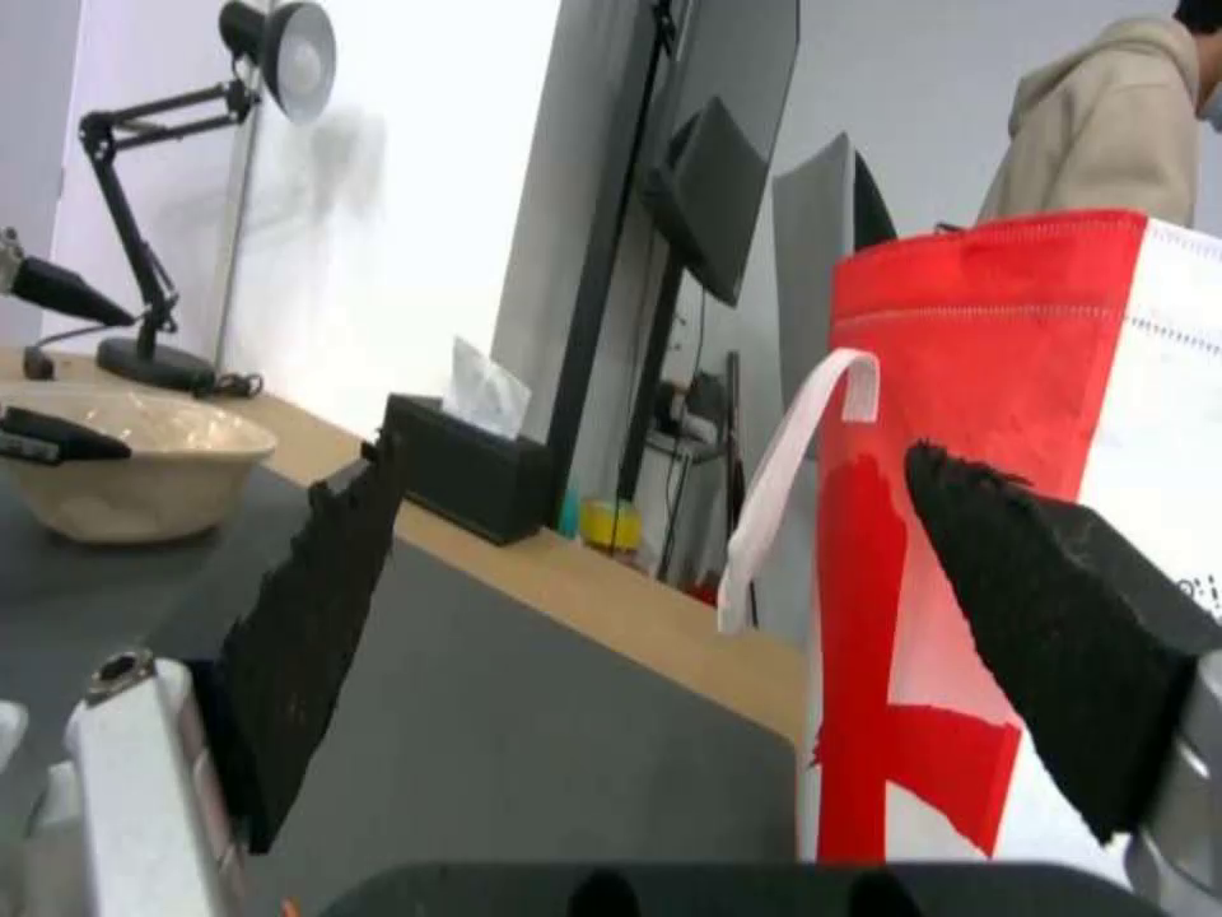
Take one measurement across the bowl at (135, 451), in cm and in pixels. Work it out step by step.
Physical span ~ 13.0 cm
Edge pixels: (131, 543), (139, 391)
Apparent span = sqrt((139 - 131)**2 + (543 - 391)**2) = 152 px
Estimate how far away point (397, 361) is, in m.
1.01
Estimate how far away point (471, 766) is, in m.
0.41
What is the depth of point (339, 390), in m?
1.05
